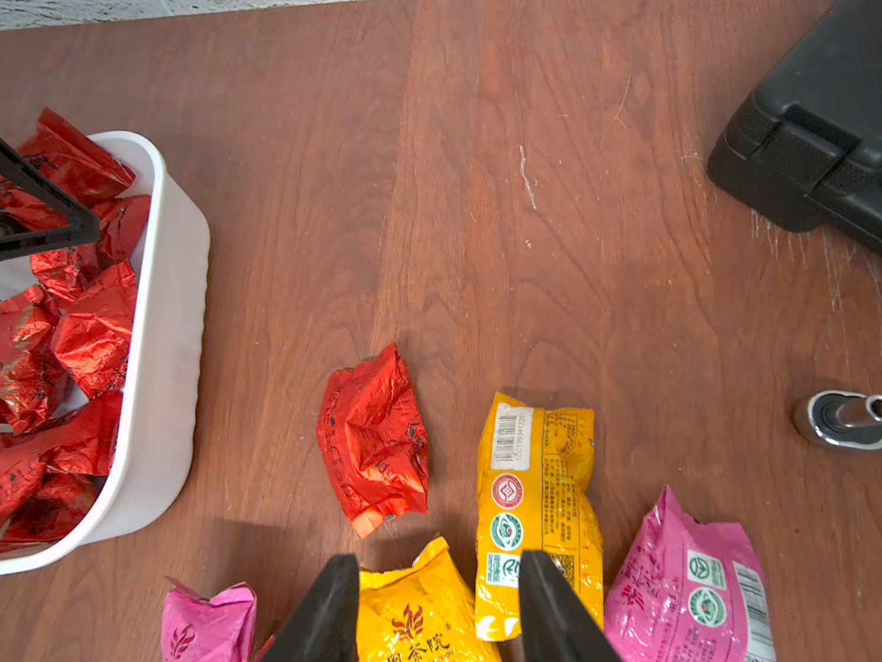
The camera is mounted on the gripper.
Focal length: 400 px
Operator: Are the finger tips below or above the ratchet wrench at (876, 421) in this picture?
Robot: below
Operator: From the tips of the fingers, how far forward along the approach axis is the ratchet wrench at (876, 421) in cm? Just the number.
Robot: 8.4
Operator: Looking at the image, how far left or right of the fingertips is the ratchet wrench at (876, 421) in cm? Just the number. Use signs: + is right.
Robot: 19.1
